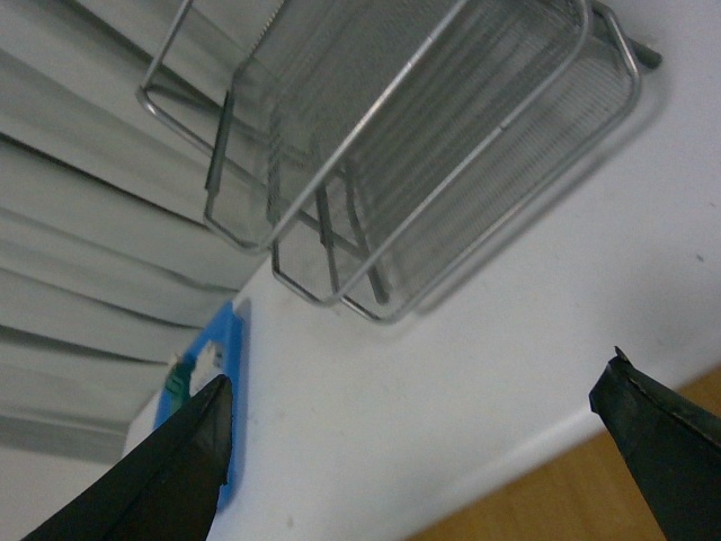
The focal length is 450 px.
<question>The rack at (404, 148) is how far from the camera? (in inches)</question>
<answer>20.2</answer>
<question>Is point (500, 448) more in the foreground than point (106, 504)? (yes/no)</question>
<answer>no</answer>
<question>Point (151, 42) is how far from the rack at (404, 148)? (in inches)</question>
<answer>11.9</answer>
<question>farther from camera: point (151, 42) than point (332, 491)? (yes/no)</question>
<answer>yes</answer>
